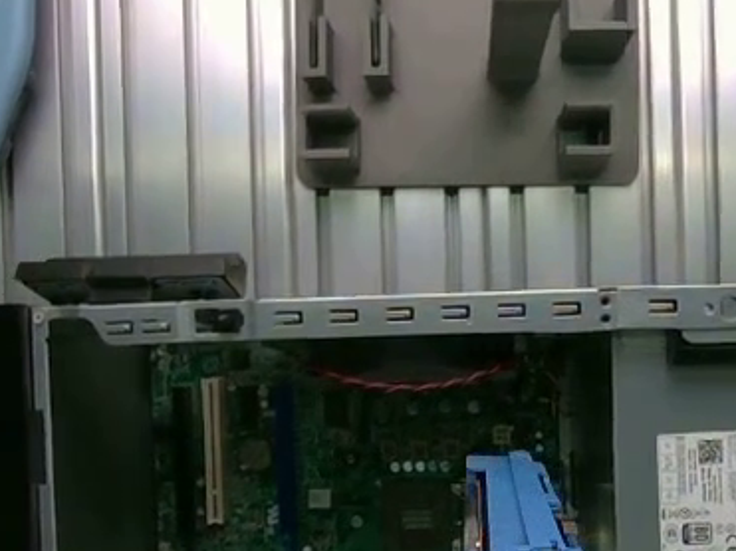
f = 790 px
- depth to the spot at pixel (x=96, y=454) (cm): 39.1
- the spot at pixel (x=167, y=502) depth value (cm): 47.8
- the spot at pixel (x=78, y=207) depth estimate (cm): 51.7
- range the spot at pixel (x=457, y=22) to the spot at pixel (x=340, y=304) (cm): 24.3
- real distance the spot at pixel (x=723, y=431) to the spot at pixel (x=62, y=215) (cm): 40.9
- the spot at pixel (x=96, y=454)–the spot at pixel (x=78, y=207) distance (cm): 18.6
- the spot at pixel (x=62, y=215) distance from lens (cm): 51.8
